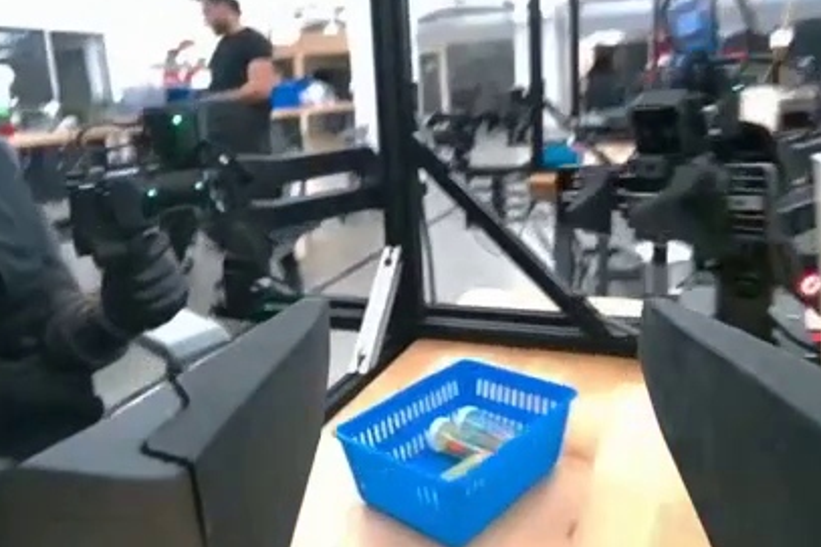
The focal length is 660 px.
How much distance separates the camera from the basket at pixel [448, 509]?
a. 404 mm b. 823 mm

a.

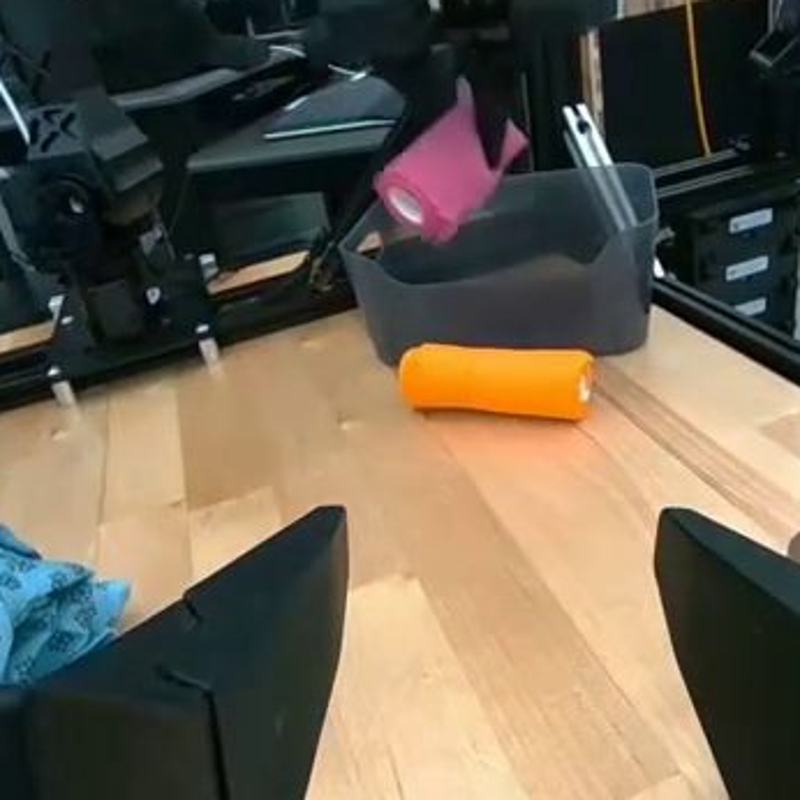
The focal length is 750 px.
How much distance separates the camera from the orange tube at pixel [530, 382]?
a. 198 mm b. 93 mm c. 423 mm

c.

